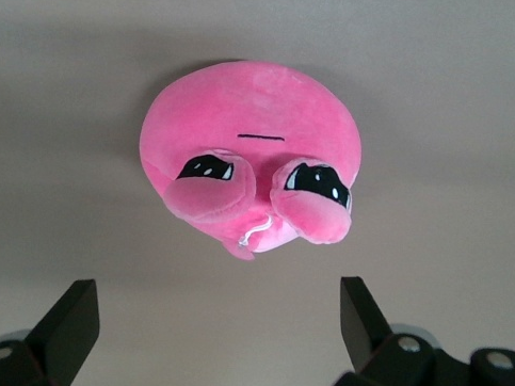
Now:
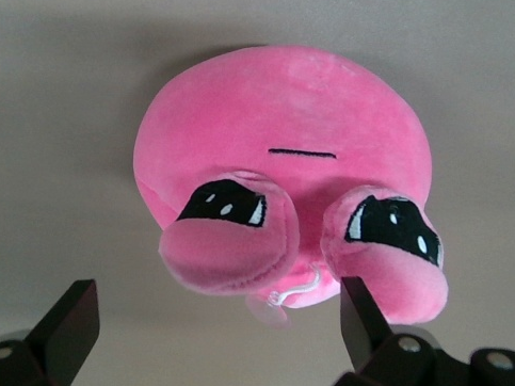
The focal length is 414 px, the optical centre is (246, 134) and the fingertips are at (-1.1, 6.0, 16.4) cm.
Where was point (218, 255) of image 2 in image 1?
[202, 196]
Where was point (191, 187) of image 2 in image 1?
[183, 161]
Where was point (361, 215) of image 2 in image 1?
[296, 175]
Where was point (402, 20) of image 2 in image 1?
[343, 41]
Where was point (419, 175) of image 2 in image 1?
[347, 154]
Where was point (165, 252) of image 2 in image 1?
[167, 199]
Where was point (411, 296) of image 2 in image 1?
[323, 222]
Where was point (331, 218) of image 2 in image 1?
[276, 177]
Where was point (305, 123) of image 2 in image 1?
[263, 116]
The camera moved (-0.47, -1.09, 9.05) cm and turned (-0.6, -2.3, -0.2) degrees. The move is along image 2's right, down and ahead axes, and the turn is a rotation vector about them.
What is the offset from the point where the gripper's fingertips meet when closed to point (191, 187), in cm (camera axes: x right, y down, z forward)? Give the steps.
Same point in image 1: (183, 161)
Lens distortion: small
Corrected for the turn = (183, 161) rotated by (0.6, 2.3, 0.2) degrees = (200, 156)
Disparity in y = 156 - 187 = -31 px
Pixels from centre = 156 - 134 = 22 px
Depth = (focal length * move down - pixels from centre * move ahead) / disparity = (414 * (-1.09) - 22 * 9.05) / (-31) = (-451.26 - 199.1) / (-31) = -650.36 / (-31) = 21.0 cm
Right of the camera = (x - centre x) * depth / focal length = (191 - 246) * 21.0 / 414 = -2.8 cm
Down from the camera = (y - centre y) * depth / focal length = (187 - 134) * 21.0 / 414 = 2.7 cm
Offset = (right, down, depth) - fingertips = (-2.8, 2.7, 21.0) - (-1.1, 6.0, 16.4) = (-1.7, -3.3, 4.6) cm
Between the fingers? no
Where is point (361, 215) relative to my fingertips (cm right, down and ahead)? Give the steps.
Same point in image 1: (296, 175)
Lens distortion: small
Corrected for the turn = (296, 175) rotated by (0.6, 2.3, 0.2) degrees = (313, 171)
Disparity in x = 313 - 361 = -48 px
Pixels from centre = 313 - 246 = 67 px
Depth = (focal length * move right - pixels from centre * move ahead) / disparity = (414 * (-0.47) - 67 * 9.05) / (-48) = (-194.58 - 606.35) / (-48) = -800.93 / (-48) = 16.7 cm
Right of the camera = (x - centre x) * depth / focal length = (361 - 246) * 16.7 / 414 = 4.6 cm
Down from the camera = (y - centre y) * depth / focal length = (215 - 134) * 16.7 / 414 = 3.3 cm
Offset = (right, down, depth) - fingertips = (4.6, 3.3, 16.7) - (-1.1, 6.0, 16.4) = (5.7, -2.7, 0.3) cm
Between the fingers? no
